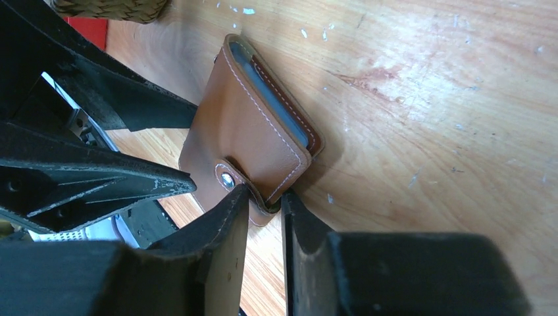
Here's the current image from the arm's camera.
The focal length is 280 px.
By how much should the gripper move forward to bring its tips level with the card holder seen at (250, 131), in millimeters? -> 16
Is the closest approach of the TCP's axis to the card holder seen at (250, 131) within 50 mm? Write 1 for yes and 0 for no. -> 1
